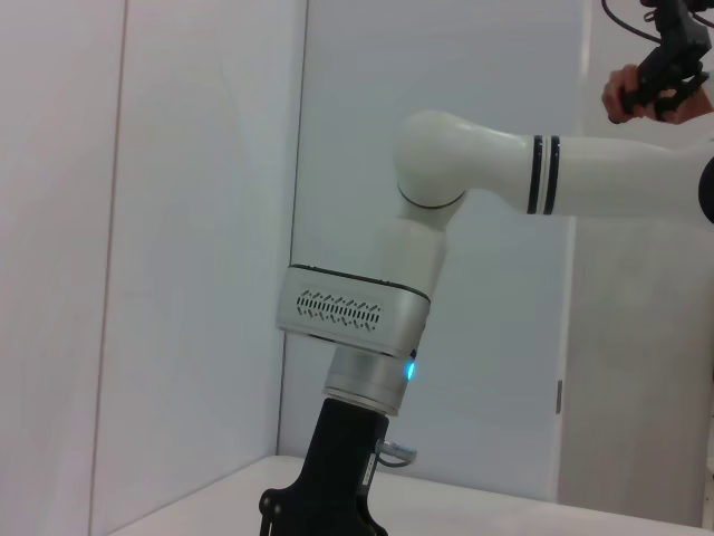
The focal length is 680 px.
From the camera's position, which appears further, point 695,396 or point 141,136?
point 695,396

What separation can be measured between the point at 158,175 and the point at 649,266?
1.448m

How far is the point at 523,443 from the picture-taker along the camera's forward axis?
89.7 cm

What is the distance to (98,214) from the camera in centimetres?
61.5

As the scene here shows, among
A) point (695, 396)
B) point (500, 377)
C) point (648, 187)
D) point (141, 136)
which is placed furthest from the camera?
point (695, 396)

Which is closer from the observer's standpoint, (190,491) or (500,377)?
(190,491)

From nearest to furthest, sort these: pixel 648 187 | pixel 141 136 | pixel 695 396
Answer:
pixel 648 187 < pixel 141 136 < pixel 695 396

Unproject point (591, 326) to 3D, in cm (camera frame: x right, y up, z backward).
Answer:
(63.1, -14.3, -178.4)

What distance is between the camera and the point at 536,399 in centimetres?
89.3

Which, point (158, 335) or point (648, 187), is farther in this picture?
point (158, 335)

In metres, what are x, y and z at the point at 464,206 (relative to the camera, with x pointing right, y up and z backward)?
(0.155, 0.089, -0.921)

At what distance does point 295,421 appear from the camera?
0.994 m

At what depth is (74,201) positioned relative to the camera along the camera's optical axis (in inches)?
23.03

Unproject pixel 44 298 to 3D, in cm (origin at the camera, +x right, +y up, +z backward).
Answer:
(-25.0, -2.2, -56.1)

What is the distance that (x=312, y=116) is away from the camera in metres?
0.985

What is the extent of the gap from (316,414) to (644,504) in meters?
1.175

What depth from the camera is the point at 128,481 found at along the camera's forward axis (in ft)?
2.243

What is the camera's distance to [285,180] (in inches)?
37.97

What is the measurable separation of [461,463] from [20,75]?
2.284ft

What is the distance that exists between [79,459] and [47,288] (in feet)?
0.537

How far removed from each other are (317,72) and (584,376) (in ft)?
3.872

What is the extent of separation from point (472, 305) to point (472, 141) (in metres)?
0.417

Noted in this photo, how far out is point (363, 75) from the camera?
0.962 m
